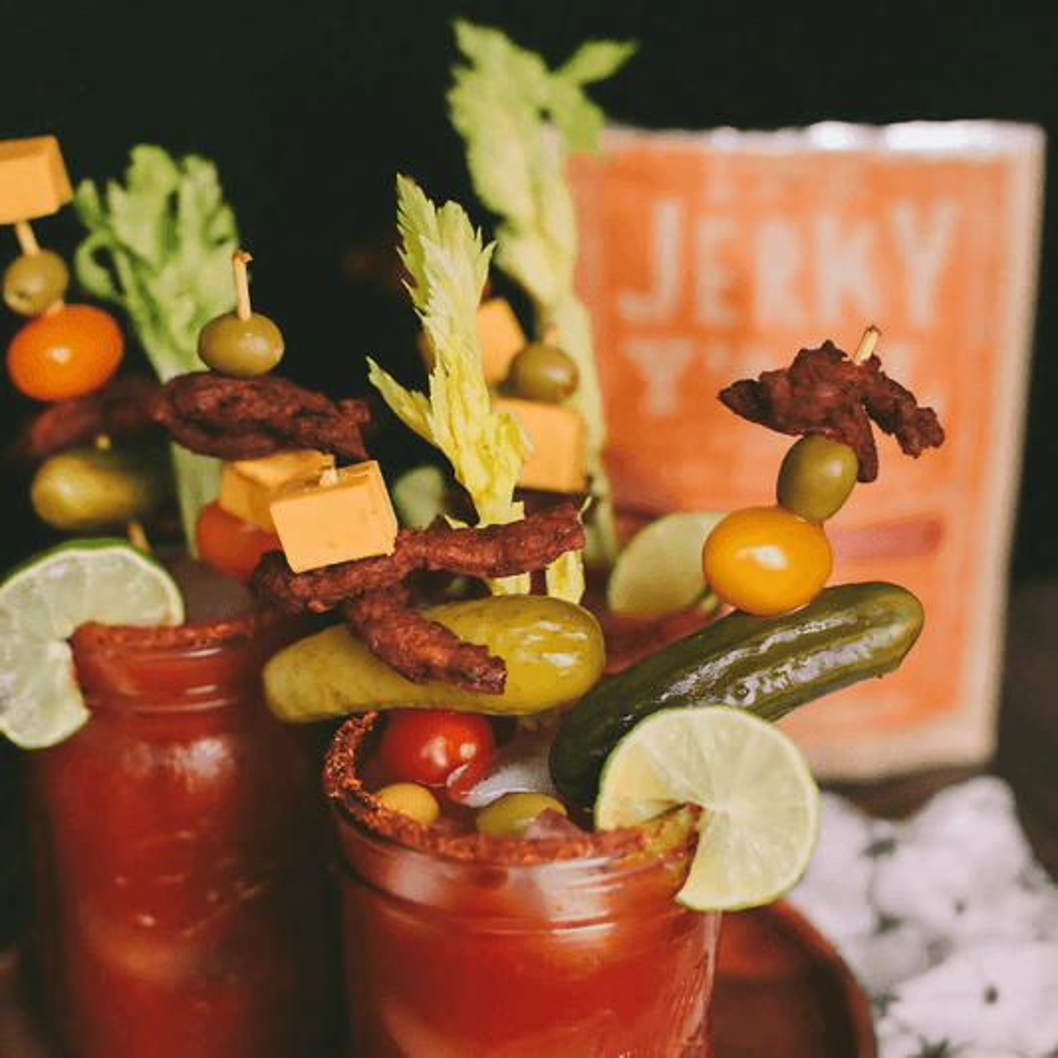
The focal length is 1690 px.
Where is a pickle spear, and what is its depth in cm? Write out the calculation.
Position in the image: (741, 669)
Edges: (554, 741), (920, 606)
Span in pixels = sqrt((920 - 554)^2 + (741 - 606)^2) = 390 px
Physical span ≈ 8.0 cm
Distance = focal length * physical span / span in pixels = 1690 * 8.0 / 390 = 34.7 cm
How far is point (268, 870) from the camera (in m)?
0.40
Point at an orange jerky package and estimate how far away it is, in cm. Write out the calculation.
Position in the image: (808, 282)
Edges: (749, 133), (975, 759)
Span in pixels = sqrt((975 - 749)^2 + (759 - 133)^2) = 666 px
Physical span ≈ 20.7 cm
Distance = focal length * physical span / span in pixels = 1690 * 20.7 / 666 = 52.5 cm
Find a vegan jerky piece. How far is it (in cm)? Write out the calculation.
Position in the image: (425, 552)
Edges: (255, 588), (580, 529)
Span in pixels = sqrt((580 - 255)^2 + (588 - 529)^2) = 330 px
Physical span ≈ 6.6 cm
Distance = focal length * physical span / span in pixels = 1690 * 6.6 / 330 = 33.8 cm
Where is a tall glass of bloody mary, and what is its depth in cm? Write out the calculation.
Position in the image: (511, 937)
Edges: (340, 886), (709, 997)
Span in pixels = sqrt((709 - 340)^2 + (997 - 886)^2) = 385 px
Physical span ≈ 7.6 cm
Distance = focal length * physical span / span in pixels = 1690 * 7.6 / 385 = 33.4 cm
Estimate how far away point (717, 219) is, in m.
0.51
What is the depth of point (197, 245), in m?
0.43
